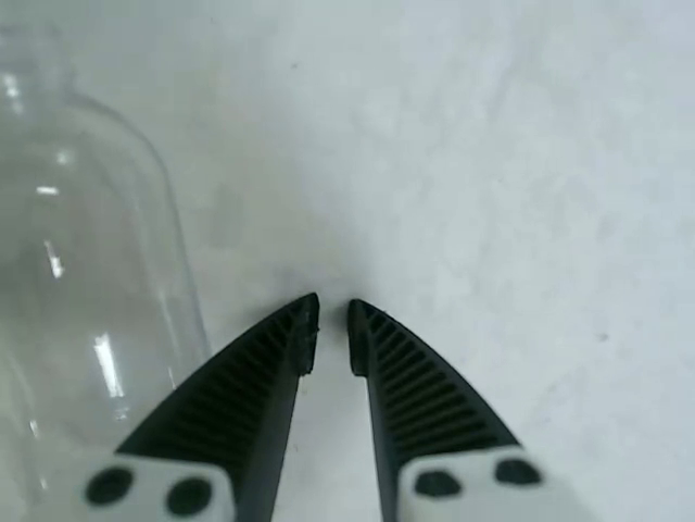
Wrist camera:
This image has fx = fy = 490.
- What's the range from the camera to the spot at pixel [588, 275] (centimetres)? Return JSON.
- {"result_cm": 15.3}
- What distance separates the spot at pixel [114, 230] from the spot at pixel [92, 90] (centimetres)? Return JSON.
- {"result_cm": 3.5}
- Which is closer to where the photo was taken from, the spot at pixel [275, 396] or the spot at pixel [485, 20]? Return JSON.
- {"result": "spot at pixel [275, 396]"}
